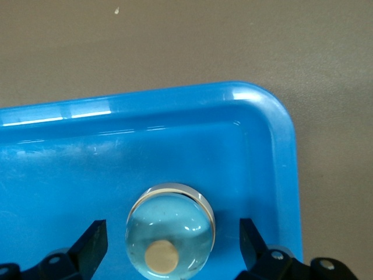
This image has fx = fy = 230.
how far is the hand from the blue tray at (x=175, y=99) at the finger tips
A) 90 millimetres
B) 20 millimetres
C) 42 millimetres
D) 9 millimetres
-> A)
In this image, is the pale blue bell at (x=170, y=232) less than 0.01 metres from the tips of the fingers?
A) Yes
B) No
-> B)
